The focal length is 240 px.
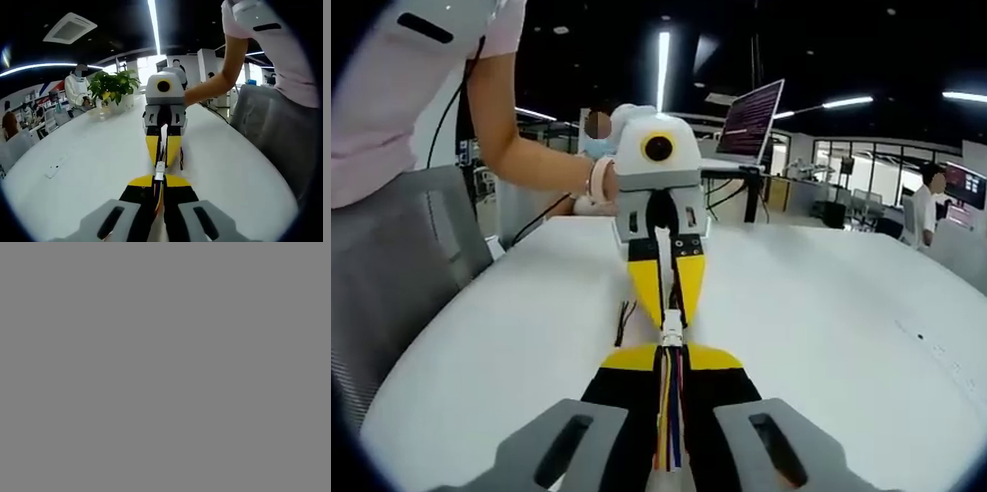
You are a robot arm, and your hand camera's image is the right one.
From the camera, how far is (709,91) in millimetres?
4512

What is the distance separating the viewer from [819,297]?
27.2 cm

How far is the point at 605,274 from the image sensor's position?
0.321 m

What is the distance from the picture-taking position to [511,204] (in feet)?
2.723

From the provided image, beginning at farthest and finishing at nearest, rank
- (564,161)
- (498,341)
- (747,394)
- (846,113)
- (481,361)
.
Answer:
(846,113) > (564,161) > (498,341) > (481,361) > (747,394)

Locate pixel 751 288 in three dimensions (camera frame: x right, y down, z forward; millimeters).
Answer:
(122, 58, 299)

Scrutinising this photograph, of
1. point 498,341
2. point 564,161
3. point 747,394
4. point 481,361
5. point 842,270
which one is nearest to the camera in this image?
point 747,394

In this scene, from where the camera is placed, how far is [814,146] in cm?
511.7

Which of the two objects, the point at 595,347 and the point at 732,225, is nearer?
the point at 595,347

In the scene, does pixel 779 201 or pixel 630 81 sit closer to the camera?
pixel 630 81

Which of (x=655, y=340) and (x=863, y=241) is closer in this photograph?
(x=655, y=340)

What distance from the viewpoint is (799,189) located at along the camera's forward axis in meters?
4.437

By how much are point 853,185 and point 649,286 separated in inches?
255.40

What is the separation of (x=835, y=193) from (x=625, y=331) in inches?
230.28

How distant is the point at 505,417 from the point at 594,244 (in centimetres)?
33.6

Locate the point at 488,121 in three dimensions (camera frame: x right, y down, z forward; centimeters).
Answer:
(-27.5, -19.6, 27.2)

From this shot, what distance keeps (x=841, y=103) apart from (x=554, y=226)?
5398 millimetres

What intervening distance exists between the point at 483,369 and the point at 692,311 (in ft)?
0.600

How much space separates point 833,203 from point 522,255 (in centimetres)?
523.0

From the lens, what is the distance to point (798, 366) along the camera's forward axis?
0.553 feet

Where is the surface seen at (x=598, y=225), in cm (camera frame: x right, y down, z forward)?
(-13.7, -4.6, 53.1)

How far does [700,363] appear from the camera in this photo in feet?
0.303

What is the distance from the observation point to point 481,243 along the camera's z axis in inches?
12.17
